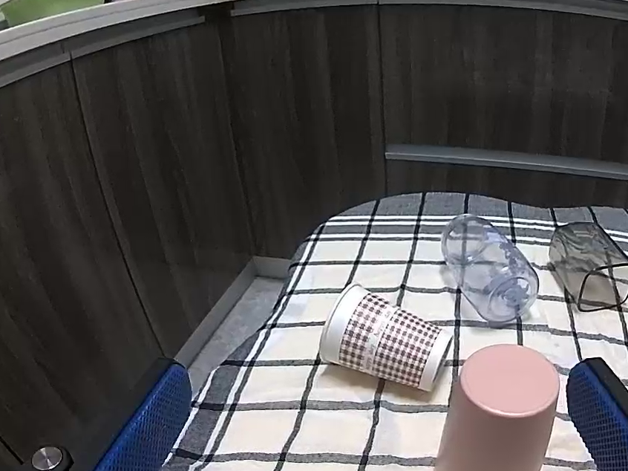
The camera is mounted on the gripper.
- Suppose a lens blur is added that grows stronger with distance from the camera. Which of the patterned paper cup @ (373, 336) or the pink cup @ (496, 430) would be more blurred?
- the patterned paper cup
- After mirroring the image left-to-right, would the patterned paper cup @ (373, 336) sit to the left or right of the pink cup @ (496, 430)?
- right
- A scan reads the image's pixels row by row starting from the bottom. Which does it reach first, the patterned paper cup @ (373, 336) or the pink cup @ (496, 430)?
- the pink cup
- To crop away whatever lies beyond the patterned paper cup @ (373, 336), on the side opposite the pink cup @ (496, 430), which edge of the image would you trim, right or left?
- left
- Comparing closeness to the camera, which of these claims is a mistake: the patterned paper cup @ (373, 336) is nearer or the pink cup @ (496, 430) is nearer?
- the patterned paper cup is nearer
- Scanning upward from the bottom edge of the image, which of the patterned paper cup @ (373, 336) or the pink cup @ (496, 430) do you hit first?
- the pink cup
